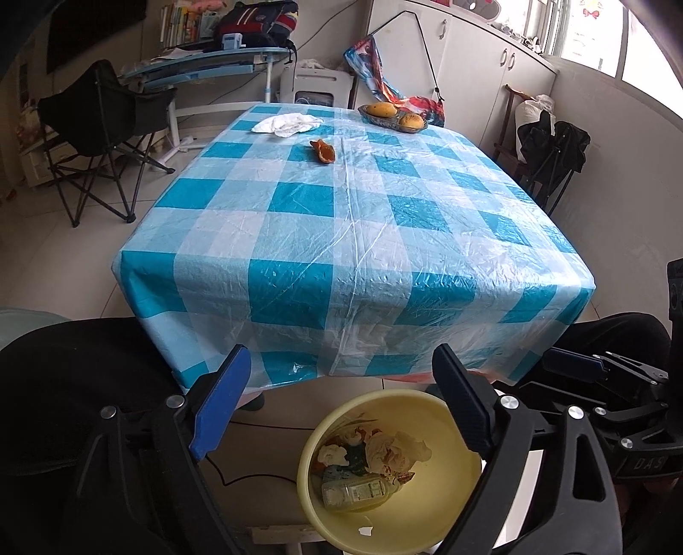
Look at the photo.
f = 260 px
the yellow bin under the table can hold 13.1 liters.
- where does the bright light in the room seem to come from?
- it comes from the windows at the upper right.
- distance camera the orange peel at (323, 152)
- The orange peel at (323, 152) sits about 0.281 m away.
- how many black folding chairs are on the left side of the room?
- just one
- How long would a straight line from the blue checked table at (350, 222) to the spot at (354, 491) be?
- Somewhere around 0.370 m.
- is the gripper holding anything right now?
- no, nothing
- Does the point at (281, 327) lie beyond 0.15 m of the camera?
- yes
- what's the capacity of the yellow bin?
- 13.1 liters
